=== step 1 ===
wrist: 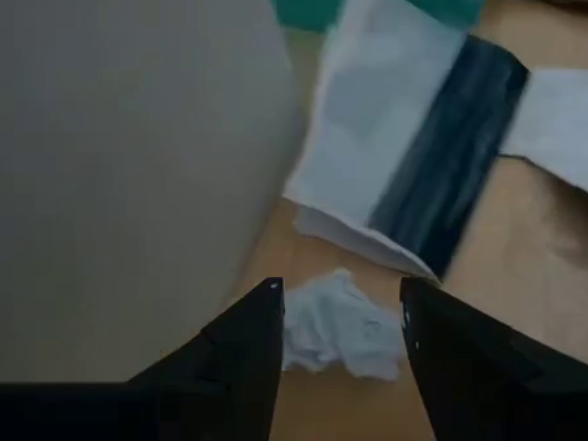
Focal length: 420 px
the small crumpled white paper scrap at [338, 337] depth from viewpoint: 12cm
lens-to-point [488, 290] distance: 12cm
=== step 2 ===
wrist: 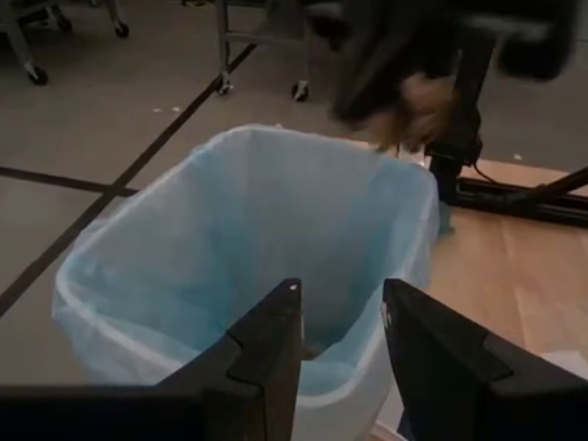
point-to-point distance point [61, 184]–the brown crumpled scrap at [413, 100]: 233cm
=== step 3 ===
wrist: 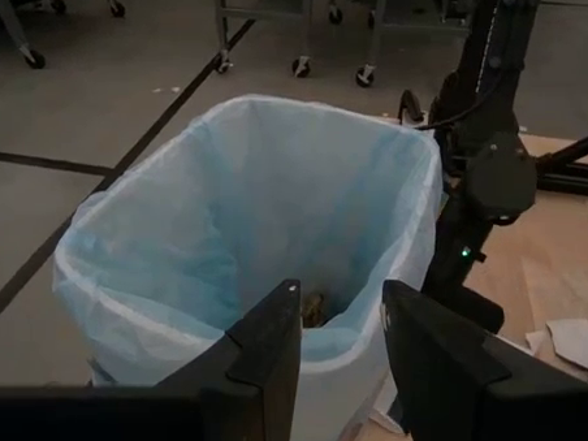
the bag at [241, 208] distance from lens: 37cm
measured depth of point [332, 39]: 345cm
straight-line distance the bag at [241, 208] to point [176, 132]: 225cm
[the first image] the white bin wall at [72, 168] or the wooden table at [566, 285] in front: the white bin wall
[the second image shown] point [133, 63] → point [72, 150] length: 135cm
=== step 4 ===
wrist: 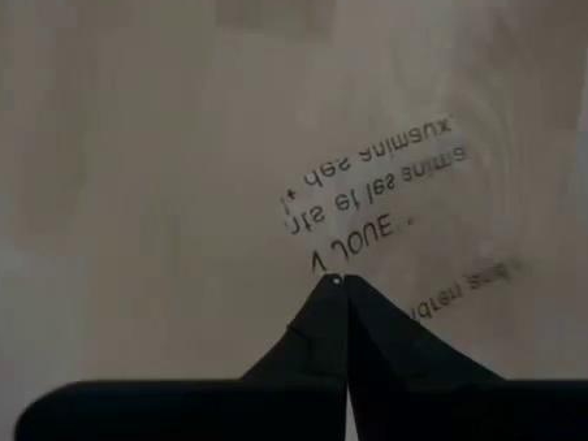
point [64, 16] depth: 16cm
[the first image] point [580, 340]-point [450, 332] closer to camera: point [450, 332]
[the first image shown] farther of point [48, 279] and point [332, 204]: point [332, 204]
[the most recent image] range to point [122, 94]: 16cm
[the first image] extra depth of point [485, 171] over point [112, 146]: 4cm
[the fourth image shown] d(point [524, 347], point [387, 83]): 10cm
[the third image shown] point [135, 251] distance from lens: 27cm
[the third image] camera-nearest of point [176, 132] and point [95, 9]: point [176, 132]
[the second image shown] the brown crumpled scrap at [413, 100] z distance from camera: 27cm
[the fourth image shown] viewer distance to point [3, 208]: 17cm
